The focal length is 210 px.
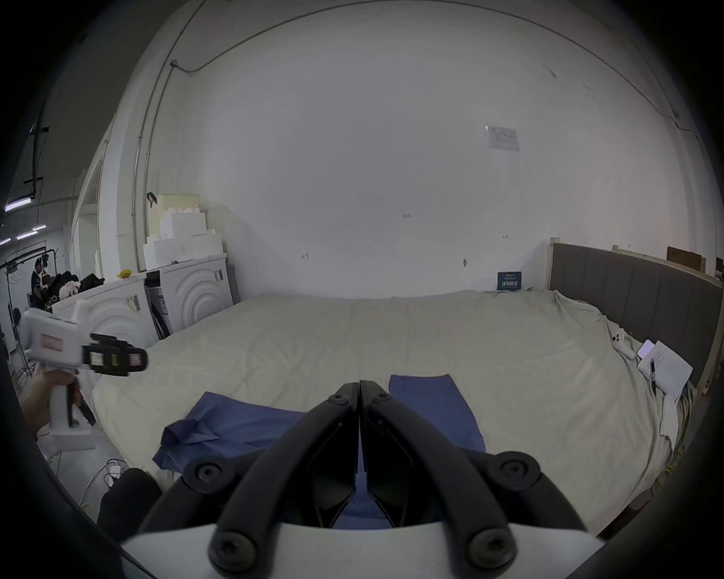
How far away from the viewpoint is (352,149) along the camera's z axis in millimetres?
1119

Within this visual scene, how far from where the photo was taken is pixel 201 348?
0.659 metres

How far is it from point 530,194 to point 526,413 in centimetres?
129.9

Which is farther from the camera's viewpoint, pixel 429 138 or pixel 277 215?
pixel 277 215

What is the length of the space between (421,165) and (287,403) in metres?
1.287

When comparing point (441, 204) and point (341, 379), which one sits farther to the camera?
point (441, 204)

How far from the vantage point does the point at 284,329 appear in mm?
836

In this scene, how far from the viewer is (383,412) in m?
0.074

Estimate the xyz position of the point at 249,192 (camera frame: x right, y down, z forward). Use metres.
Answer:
(-0.805, -0.700, 1.297)

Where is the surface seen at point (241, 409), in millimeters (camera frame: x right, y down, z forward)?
(-279, 276, 395)

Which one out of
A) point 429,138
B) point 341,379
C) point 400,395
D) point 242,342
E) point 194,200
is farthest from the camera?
point 194,200

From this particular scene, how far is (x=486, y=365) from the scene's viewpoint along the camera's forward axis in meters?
0.501

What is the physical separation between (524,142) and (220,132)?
226.3cm

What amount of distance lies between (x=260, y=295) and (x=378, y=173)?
1126mm

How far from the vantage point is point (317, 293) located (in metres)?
1.385

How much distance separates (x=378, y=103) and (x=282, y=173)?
0.779 metres

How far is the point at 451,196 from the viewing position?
1098 mm

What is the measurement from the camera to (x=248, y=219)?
1.349m

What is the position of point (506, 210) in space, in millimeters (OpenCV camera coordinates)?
(871, -478, 1050)

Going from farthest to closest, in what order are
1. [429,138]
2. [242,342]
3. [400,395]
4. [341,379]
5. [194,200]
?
[194,200]
[429,138]
[242,342]
[341,379]
[400,395]

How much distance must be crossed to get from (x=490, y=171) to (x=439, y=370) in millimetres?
1187

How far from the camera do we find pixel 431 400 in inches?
16.17

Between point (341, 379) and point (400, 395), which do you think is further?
point (341, 379)
